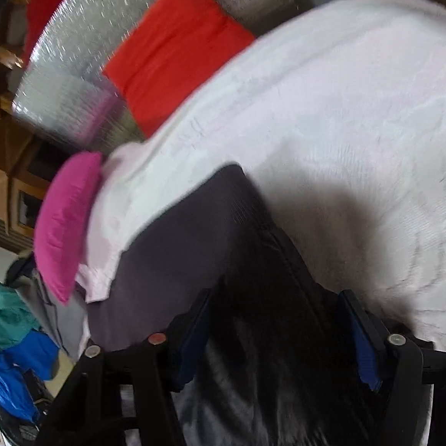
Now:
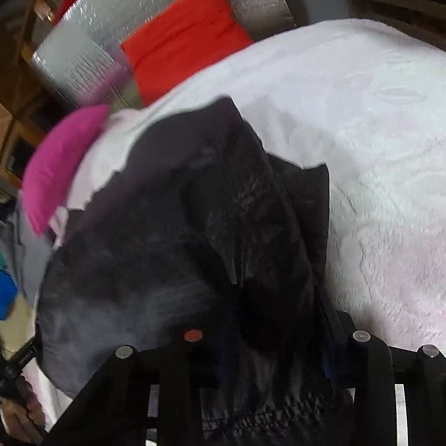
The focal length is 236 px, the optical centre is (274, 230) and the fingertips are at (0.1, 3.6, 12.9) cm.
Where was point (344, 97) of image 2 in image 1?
[430, 153]
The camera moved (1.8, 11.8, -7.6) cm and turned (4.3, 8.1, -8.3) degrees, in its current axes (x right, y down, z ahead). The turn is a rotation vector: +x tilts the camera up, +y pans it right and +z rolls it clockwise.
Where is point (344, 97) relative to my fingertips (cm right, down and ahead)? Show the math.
Match in image 1: (430, 153)
Lens distortion: too large to triangulate
Depth ≈ 21.9 cm
Right of the camera ≈ 7.6 cm
Down from the camera ≈ -14.4 cm
From the fingertips = (right, down, depth) - fingertips = (7.6, -14.4, 21.9) - (0.1, 3.6, 12.9) = (7.5, -18.0, 9.0) cm
Would the fingertips close on that exact spot? no
